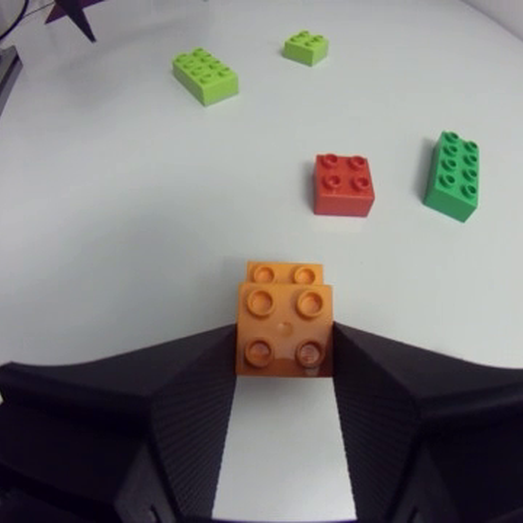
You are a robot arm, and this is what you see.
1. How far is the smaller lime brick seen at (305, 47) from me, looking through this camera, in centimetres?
About 26.2 centimetres from the camera.
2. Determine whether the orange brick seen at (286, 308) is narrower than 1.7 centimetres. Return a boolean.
False
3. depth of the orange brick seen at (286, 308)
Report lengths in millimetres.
111 millimetres.
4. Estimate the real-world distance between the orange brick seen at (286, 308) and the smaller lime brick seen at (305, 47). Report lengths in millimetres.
That's roughly 251 millimetres.
